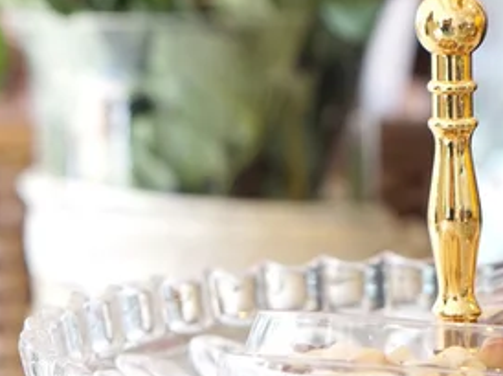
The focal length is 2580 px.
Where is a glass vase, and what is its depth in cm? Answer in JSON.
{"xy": [191, 103], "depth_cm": 101.2}
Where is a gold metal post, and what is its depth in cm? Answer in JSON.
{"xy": [454, 107], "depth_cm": 73.3}
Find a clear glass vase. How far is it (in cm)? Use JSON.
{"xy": [190, 173], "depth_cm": 102.1}
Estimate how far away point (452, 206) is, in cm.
73.6
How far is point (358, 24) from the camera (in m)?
1.010
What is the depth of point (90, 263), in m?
1.027
